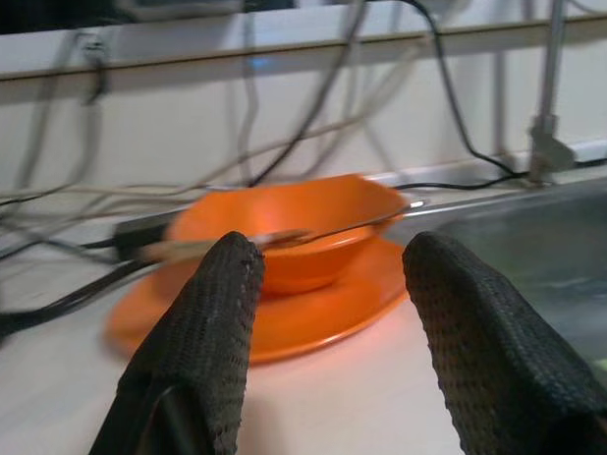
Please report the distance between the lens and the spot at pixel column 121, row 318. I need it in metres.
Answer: 0.274 metres
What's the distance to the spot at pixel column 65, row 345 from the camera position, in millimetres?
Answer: 280 millimetres
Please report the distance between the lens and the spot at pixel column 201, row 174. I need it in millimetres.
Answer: 472 millimetres
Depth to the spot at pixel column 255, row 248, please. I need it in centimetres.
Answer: 9.8 centimetres
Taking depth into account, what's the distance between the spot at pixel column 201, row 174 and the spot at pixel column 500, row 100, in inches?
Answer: 15.9 inches
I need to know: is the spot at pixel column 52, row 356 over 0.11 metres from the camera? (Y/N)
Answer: Y
